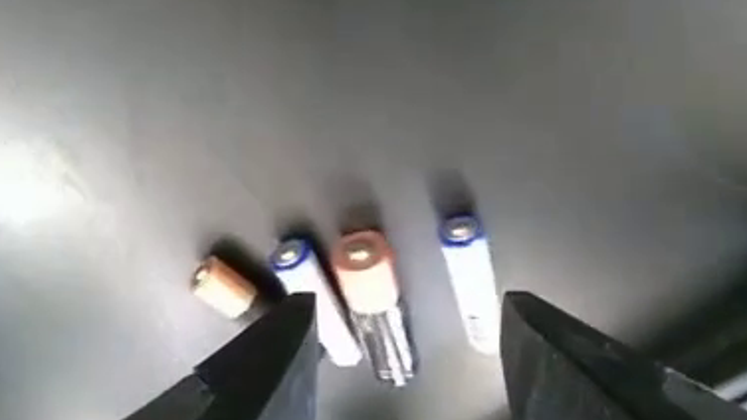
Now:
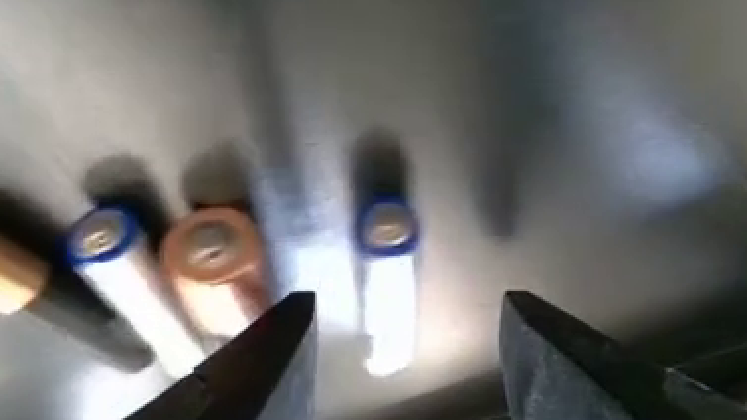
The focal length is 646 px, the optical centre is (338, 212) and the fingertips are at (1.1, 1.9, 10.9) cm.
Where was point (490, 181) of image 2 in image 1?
[524, 194]
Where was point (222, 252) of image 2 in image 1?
[365, 254]
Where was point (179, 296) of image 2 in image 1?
[337, 295]
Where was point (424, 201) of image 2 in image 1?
[485, 213]
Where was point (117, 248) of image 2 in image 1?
[298, 262]
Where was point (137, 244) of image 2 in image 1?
[310, 259]
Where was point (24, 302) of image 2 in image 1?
[243, 309]
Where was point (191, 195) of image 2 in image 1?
[340, 226]
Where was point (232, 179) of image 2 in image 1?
[366, 212]
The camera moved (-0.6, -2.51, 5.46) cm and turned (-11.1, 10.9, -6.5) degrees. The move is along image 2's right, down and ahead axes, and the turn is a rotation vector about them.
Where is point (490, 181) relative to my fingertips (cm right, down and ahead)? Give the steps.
Same point in image 1: (524, 194)
Lens distortion: small
Corrected for the turn = (524, 194) rotated by (11.1, -10.9, 6.5) degrees = (407, 84)
Parallax in y = 84 − 181 = -97 px
Pixels from centre = 84 − 212 = -128 px
Depth = (focal length × move down − pixels from centre × move ahead) ÷ parallax = (646 × (-2.51) − (-128) × 5.46) ÷ (-97) = (-1621.46 − (-698.88)) ÷ (-97) = -922.58 ÷ (-97) = 9.5 cm
Right of the camera = (x − centre x) × depth ÷ focal length = (490 − 338) × 9.5 ÷ 646 = 2.2 cm
Down from the camera = (y − centre y) × depth ÷ focal length = (181 − 212) × 9.5 ÷ 646 = -0.5 cm
From the fingertips = (right, down, depth) − fingertips = (2.2, -0.5, 9.5) − (1.1, 1.9, 10.9) = (1.1, -2.4, -1.4) cm
Would the fingertips close on that exact spot? no
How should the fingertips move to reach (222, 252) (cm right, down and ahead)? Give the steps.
Same point in image 1: (365, 254)
Lens distortion: small
Corrected for the turn = (365, 254) rotated by (11.1, -10.9, 6.5) degrees = (243, 124)
Parallax in y = 124 − 252 = -128 px
Pixels from centre = 124 − 212 = -88 px
Depth = (focal length × move down − pixels from centre × move ahead) ÷ parallax = (646 × (-2.51) − (-88) × 5.46) ÷ (-128) = (-1621.46 − (-480.48)) ÷ (-128) = -1140.98 ÷ (-128) = 8.9 cm
Right of the camera = (x − centre x) × depth ÷ focal length = (222 − 338) × 8.9 ÷ 646 = -1.6 cm
Down from the camera = (y − centre y) × depth ÷ focal length = (252 − 212) × 8.9 ÷ 646 = 0.6 cm
From the fingertips = (right, down, depth) − fingertips = (-1.6, 0.6, 8.9) − (1.1, 1.9, 10.9) = (-2.7, -1.3, -2.0) cm
Would the fingertips close on that exact spot? no
